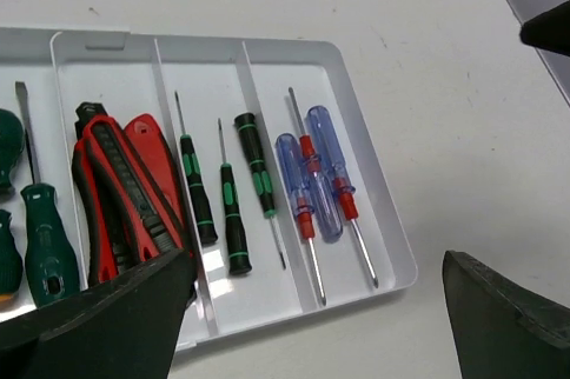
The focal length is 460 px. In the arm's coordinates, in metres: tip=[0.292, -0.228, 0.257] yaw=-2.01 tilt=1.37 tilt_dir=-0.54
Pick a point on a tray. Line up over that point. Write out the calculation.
Tray: at (224, 78)
Spot straight below the gripper: (192, 363)
Gap right in the image ≈ -0.007 m (as if seen from straight overhead; perspective puts the point's pixel right of the landing spot)
Gap up in the image ≈ 0.264 m
Image right, in the arm's axes = (cos(yaw), sin(yaw)) = (cos(-2.01), sin(-2.01)) = (-0.425, -0.905)
Image up, in the arm's axes = (-sin(yaw), cos(yaw)) = (0.905, -0.425)
Move = gap right × image right + gap up × image up = -0.007 × (-0.425, -0.905) + 0.264 × (0.905, -0.425) = (0.242, -0.106) m
Target = tip + move = (0.292, -0.228) + (0.242, -0.106) = (0.534, -0.334) m
Distance to move = √(0.242² + (-0.106)²) = 0.264 m
Lined up to begin with (within 0.02 m)? 0.264 ≥ 0.02, so no
